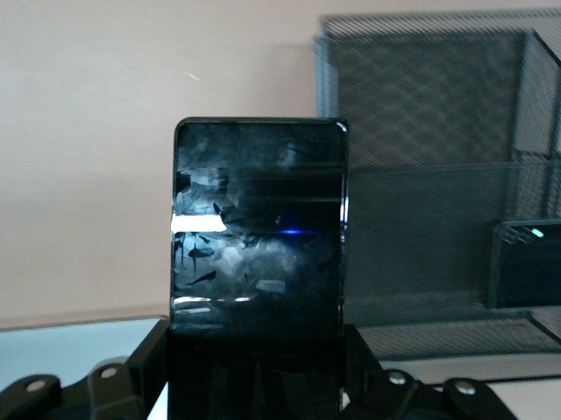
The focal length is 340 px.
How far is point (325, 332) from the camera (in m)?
0.127
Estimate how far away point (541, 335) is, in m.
0.360
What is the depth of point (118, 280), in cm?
43.6
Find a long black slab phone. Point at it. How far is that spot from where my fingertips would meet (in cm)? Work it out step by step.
Where the fingertips would meet: at (260, 334), depth ≈ 16.4 cm
Long black slab phone: at (259, 236), depth ≈ 12.9 cm
Forward = object depth - fingertip depth = 12.9 - 16.4 = -3.5 cm
Right of the fingertips ≈ 0.2 cm
Down from the fingertips ≈ -5.0 cm
Straight-line distance = sqrt(forward^2 + right^2 + down^2) = sqrt((-3.5)^2 + 0.2^2 + (-5.0)^2) = 6.1 cm
